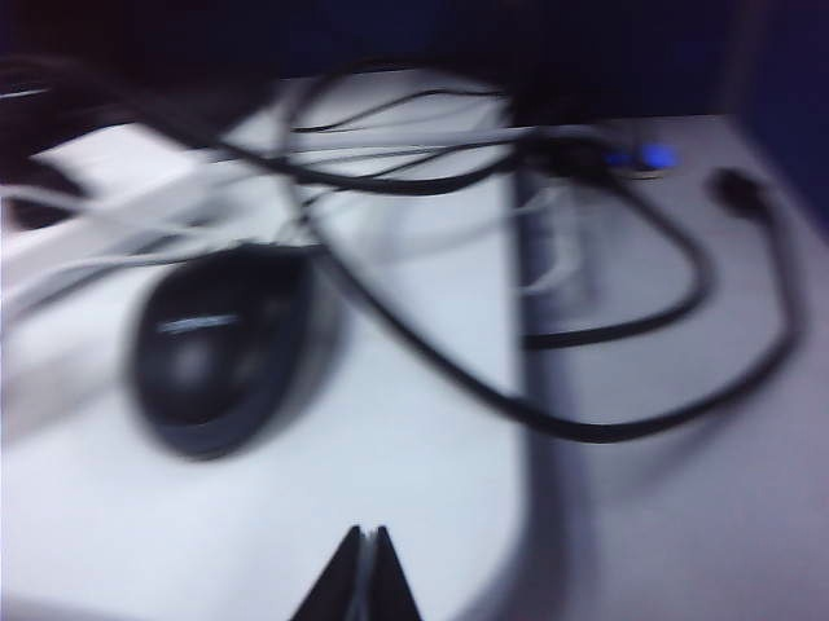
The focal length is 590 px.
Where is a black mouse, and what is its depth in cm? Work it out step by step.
Location: (223, 333)
Edge pixels: (136, 335), (301, 359)
Span in pixels = √((301 - 136)² + (359 - 335)²) = 167 px
True span ≈ 5.3 cm
Depth = focal length × true span / span in pixels = 590 × 5.3 / 167 = 18.7 cm
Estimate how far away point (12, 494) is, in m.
0.18
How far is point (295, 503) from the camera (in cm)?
17.5
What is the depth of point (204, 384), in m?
0.18
